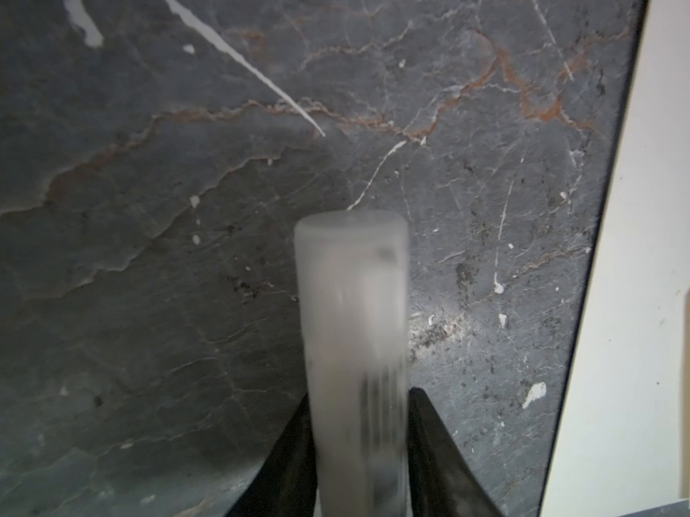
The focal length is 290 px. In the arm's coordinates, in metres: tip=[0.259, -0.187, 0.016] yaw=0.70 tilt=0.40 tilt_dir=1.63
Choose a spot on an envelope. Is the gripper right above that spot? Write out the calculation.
Envelope: at (667, 225)
Spot straight below the gripper: (357, 399)
Error right in the image ≈ 0.133 m
Error up in the image ≈ 0.054 m
Image right, in the arm's axes = (cos(yaw), sin(yaw)) = (cos(0.70), sin(0.70)) = (0.765, 0.644)
Image up, in the arm's axes = (-sin(yaw), cos(yaw)) = (-0.644, 0.765)
Move = error right × image right + error up × image up = 0.133 × (0.765, 0.644) + 0.054 × (-0.644, 0.765) = (0.067, 0.127) m
Target = tip + move = (0.259, -0.187) + (0.067, 0.127) = (0.326, -0.060) m
Length of the move = √(0.067² + 0.127²) = 0.144 m
Lined up (within 0.02 m)? 0.144 ≥ 0.02, so no
